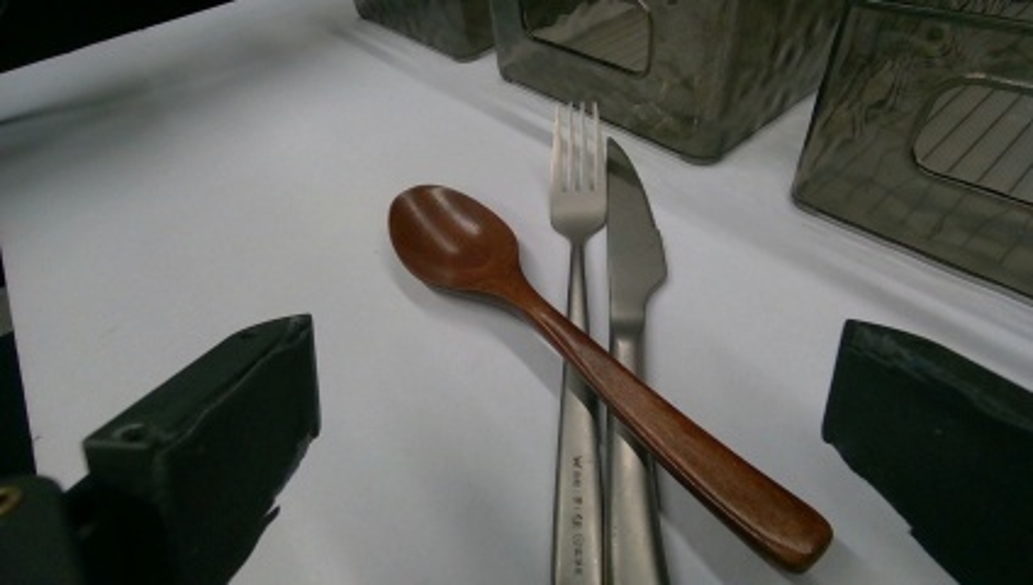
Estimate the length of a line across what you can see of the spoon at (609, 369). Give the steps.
True span ≈ 17.4 cm
Opposite edges: (396, 197), (827, 544)
Apparent span = √((827 − 396)² + (544 − 197)²) = 553 px
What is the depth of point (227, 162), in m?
0.289
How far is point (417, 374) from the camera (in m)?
0.175
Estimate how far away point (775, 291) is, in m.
0.178
